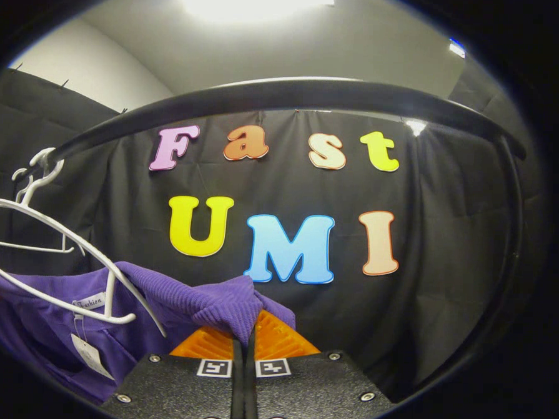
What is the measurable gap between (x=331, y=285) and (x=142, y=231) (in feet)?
2.97

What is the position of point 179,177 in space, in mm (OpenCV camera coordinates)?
(-499, -192, 910)

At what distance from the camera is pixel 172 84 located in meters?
1.81

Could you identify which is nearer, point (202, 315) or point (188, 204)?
point (202, 315)

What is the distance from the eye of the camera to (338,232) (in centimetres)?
78.5

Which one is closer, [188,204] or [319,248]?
[319,248]

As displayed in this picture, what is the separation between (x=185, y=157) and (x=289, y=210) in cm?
63.0

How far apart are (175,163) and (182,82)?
1.92 m

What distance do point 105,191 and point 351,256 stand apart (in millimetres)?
1310

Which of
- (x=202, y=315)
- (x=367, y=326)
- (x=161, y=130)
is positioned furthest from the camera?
(x=161, y=130)

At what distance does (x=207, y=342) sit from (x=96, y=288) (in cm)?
14.7

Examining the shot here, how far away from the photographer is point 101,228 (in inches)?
29.33

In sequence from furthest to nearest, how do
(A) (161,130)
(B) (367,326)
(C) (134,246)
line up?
(A) (161,130), (C) (134,246), (B) (367,326)

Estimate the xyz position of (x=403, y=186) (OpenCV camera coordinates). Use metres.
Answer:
(0.614, -0.128, 0.842)

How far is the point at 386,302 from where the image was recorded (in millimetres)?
670

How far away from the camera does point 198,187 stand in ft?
2.93

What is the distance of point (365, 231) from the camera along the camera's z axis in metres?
0.78

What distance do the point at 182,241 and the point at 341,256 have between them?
681mm

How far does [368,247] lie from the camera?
0.75m

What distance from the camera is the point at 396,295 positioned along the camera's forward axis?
26.55 inches

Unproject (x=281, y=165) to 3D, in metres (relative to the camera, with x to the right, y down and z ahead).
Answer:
(0.016, -0.232, 0.908)

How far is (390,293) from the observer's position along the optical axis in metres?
0.68
